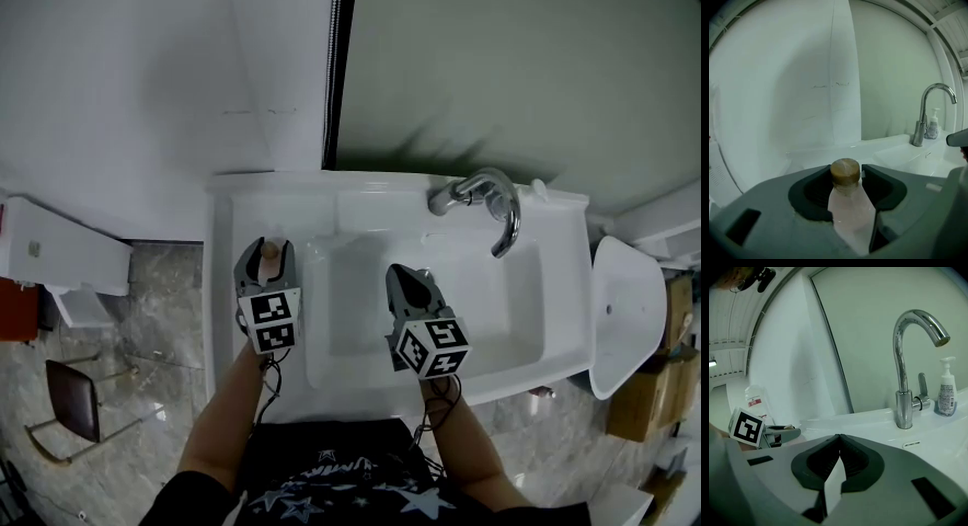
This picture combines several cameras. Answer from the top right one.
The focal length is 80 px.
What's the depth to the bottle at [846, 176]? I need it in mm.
74 mm
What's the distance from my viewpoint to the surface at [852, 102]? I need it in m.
0.230 m
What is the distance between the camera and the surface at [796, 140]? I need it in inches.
9.5 in
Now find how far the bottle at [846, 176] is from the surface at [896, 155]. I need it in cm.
24.2 cm
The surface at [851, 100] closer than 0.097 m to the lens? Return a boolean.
false
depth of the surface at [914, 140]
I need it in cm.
23.5 cm
